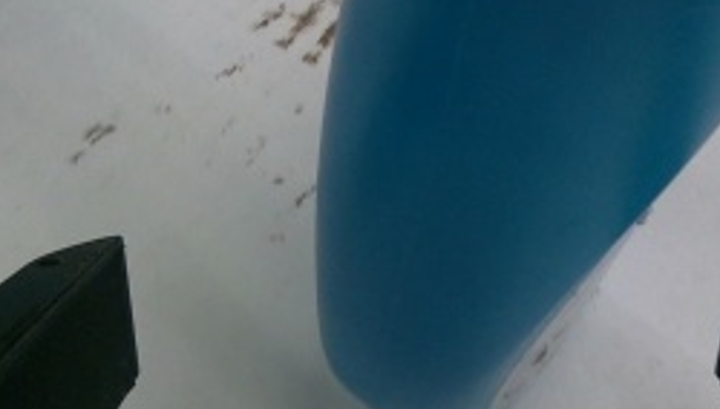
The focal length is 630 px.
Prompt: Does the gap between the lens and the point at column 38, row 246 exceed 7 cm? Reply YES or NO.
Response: YES

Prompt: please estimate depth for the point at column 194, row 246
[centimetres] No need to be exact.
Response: I'd say 17 cm.

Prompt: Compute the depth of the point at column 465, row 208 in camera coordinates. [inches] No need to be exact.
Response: Depth: 3 in.

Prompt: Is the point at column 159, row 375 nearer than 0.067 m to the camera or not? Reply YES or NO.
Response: NO

